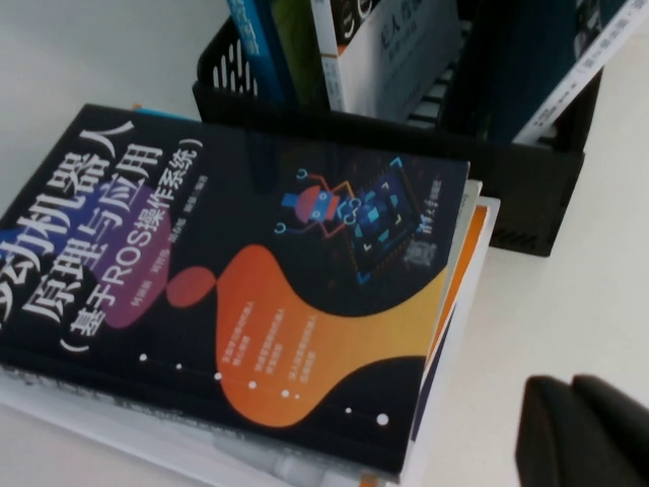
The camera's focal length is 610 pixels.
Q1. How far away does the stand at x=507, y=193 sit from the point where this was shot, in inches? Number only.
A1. 15.0

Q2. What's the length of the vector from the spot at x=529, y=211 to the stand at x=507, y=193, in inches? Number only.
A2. 0.8

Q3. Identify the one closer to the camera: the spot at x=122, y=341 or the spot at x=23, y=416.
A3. spot at x=122, y=341

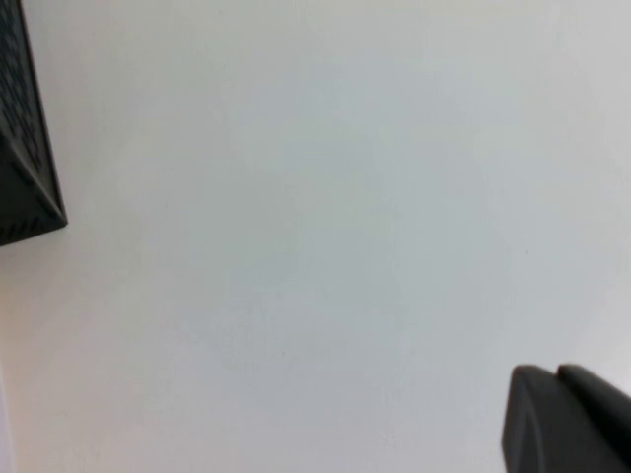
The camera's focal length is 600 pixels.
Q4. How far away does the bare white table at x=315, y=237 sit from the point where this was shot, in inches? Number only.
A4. 15.6

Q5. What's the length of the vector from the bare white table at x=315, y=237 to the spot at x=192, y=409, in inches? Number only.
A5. 5.2

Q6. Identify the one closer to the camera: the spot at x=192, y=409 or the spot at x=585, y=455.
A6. spot at x=585, y=455

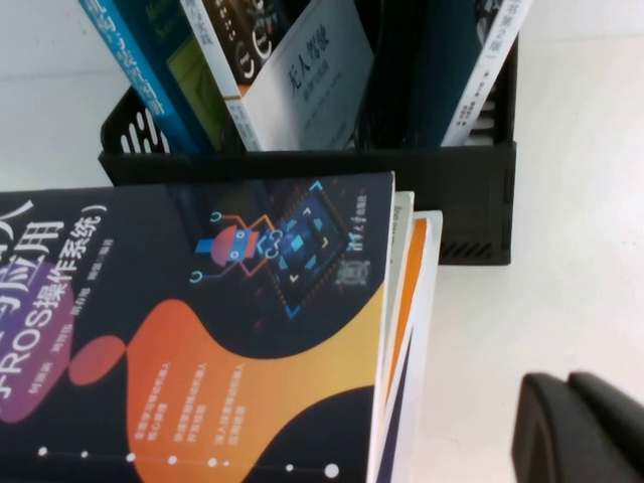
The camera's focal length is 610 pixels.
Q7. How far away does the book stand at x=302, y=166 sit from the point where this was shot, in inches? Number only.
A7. 13.7

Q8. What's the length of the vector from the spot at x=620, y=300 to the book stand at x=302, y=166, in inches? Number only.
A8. 7.7

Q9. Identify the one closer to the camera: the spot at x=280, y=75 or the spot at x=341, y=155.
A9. spot at x=341, y=155

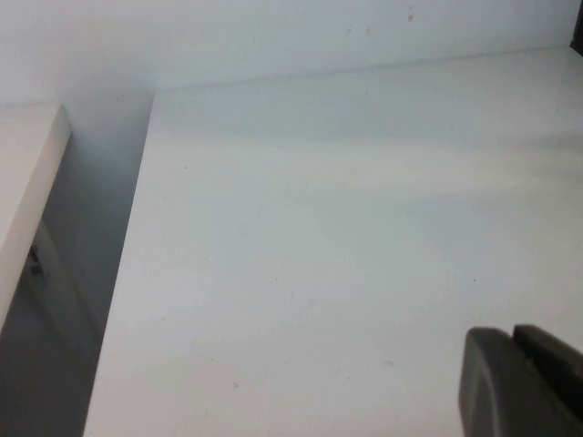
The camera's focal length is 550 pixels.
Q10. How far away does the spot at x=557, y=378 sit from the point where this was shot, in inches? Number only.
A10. 3.5

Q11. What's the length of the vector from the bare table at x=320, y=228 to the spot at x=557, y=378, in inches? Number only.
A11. 12.3

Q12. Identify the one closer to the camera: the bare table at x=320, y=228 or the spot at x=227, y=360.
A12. spot at x=227, y=360

